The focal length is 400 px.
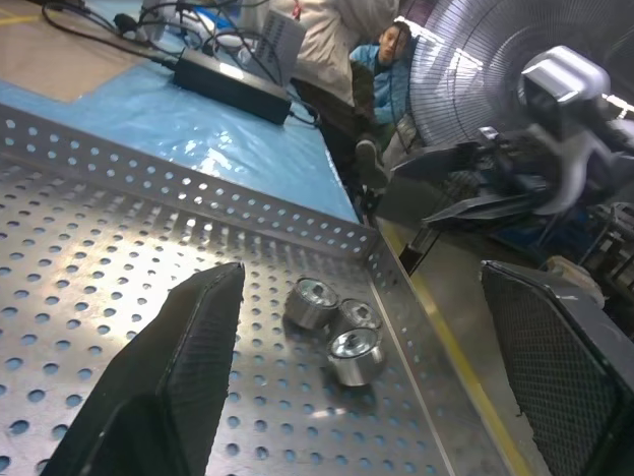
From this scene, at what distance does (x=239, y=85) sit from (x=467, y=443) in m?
0.647

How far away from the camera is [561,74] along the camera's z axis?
0.268 meters

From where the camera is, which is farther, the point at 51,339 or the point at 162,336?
the point at 51,339

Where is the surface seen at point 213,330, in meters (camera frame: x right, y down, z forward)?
(-0.021, 0.019, 0.080)

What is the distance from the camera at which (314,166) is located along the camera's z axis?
628mm

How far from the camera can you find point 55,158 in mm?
320

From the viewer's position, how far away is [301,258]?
1.235 feet

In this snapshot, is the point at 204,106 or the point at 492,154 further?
the point at 204,106

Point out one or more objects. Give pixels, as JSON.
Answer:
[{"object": "seated person", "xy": [384, 64]}, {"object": "fan", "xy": [501, 54]}]

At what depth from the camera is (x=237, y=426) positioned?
20.3 centimetres

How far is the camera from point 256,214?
0.381m

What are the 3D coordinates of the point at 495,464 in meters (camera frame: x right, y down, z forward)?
(0.103, 0.131, 0.227)

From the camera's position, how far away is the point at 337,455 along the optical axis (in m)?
0.212

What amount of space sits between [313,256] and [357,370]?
15.3 centimetres

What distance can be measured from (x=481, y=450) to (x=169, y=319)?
0.767 feet

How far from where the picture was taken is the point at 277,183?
0.504 m

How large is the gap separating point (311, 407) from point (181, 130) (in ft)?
1.341

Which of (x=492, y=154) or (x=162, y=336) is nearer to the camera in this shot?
(x=162, y=336)
